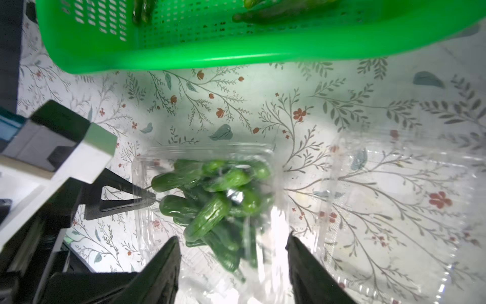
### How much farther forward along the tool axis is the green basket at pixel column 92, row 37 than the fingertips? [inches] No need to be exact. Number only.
7

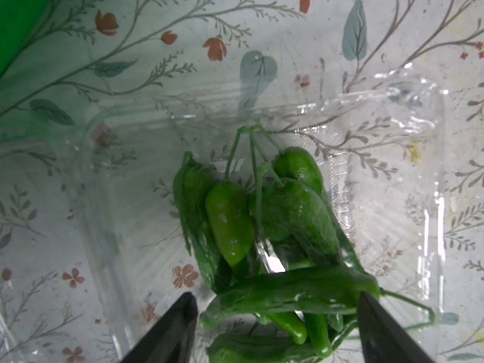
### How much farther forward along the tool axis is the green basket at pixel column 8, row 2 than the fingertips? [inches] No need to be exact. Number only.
3

